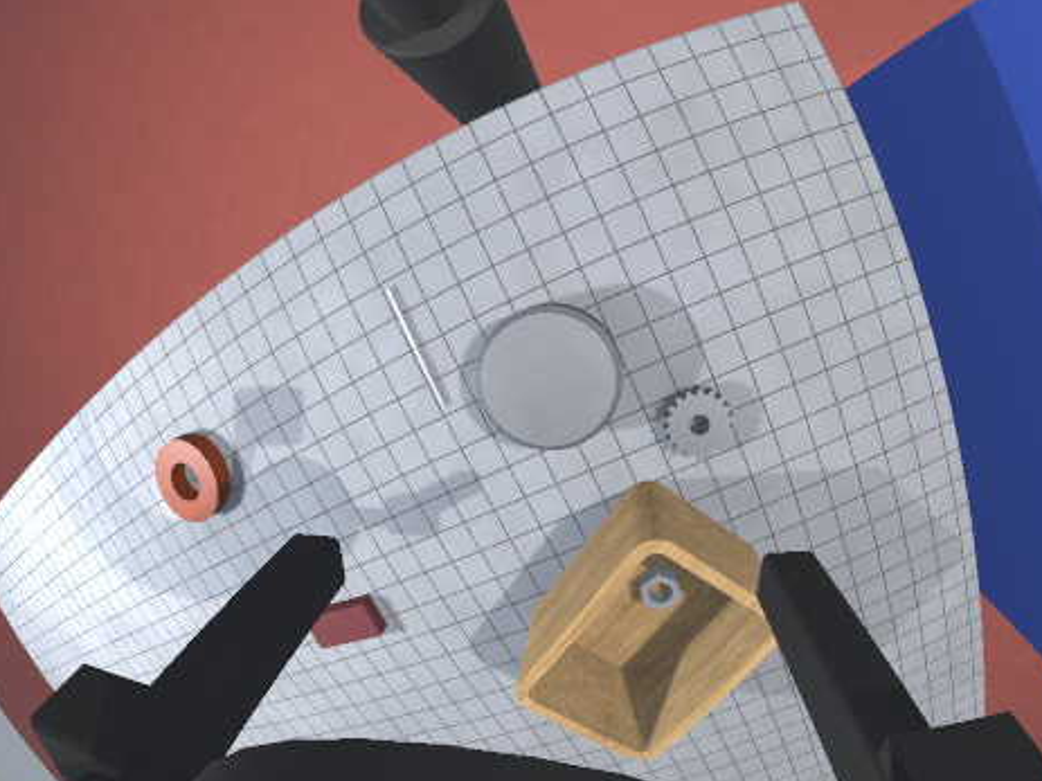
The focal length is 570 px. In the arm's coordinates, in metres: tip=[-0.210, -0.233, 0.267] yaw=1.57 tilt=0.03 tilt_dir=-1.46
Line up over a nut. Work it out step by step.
Nut: at (656, 579)
Spot straight below the gripper: (584, 394)
Offset right in the picture ≈ 0.051 m
Offset up in the picture ≈ -0.128 m
Picture right, in the arm's axes = (cos(yaw), sin(yaw)) = (cos(1.57), sin(1.57)) = (0.001, 1.000)
Picture up, in the arm's axes = (-sin(yaw), cos(yaw)) = (-1.000, 0.001)
Move = offset right × picture right + offset up × picture up = 0.051 × (0.001, 1.000) + (-0.128) × (-1.000, 0.001) = (0.128, 0.051) m
New position = tip + move = (-0.210, -0.233) + (0.128, 0.051) = (-0.082, -0.182) m
Distance to move = √(0.128² + 0.051²) = 0.138 m
Lined up already (within 0.02 m)? 0.138 ≥ 0.02, so no
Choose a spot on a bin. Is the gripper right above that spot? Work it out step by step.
Bin: at (638, 644)
Spot straight below the gripper: (584, 394)
Offset right in the picture ≈ 0.043 m
Offset up in the picture ≈ -0.195 m
Picture right, in the arm's axes = (cos(yaw), sin(yaw)) = (cos(1.57), sin(1.57)) = (0.001, 1.000)
Picture up, in the arm's axes = (-sin(yaw), cos(yaw)) = (-1.000, 0.001)
Move = offset right × picture right + offset up × picture up = 0.043 × (0.001, 1.000) + (-0.195) × (-1.000, 0.001) = (0.195, 0.043) m
New position = tip + move = (-0.210, -0.233) + (0.195, 0.043) = (-0.015, -0.190) m
Distance to move = √(0.195² + 0.043²) = 0.200 m
Lined up (within 0.02 m)? 0.200 ≥ 0.02, so no
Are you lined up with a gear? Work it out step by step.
Gear: at (703, 435)
Spot straight below the gripper: (584, 394)
Offset right in the picture ≈ 0.074 m
Offset up in the picture ≈ -0.027 m
Picture right, in the arm's axes = (cos(yaw), sin(yaw)) = (cos(1.57), sin(1.57)) = (0.001, 1.000)
Picture up, in the arm's axes = (-sin(yaw), cos(yaw)) = (-1.000, 0.001)
Move = offset right × picture right + offset up × picture up = 0.074 × (0.001, 1.000) + (-0.027) × (-1.000, 0.001) = (0.027, 0.074) m
New position = tip + move = (-0.210, -0.233) + (0.027, 0.074) = (-0.183, -0.159) m
Distance to move = √(0.027² + 0.074²) = 0.079 m
Lined up (within 0.02 m)? 0.079 ≥ 0.02, so no
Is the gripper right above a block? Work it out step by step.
Block: at (349, 622)
Spot straight below the gripper: (584, 394)
Offset right in the picture ≈ -0.178 m
Offset up in the picture ≈ -0.185 m
Picture right, in the arm's axes = (cos(yaw), sin(yaw)) = (cos(1.57), sin(1.57)) = (0.001, 1.000)
Picture up, in the arm's axes = (-sin(yaw), cos(yaw)) = (-1.000, 0.001)
Move = offset right × picture right + offset up × picture up = -0.178 × (0.001, 1.000) + (-0.185) × (-1.000, 0.001) = (0.185, -0.178) m
New position = tip + move = (-0.210, -0.233) + (0.185, -0.178) = (-0.025, -0.411) m
Distance to move = √(0.185² + (-0.178)²) = 0.257 m
Lined up (within 0.02 m)? 0.257 ≥ 0.02, so no
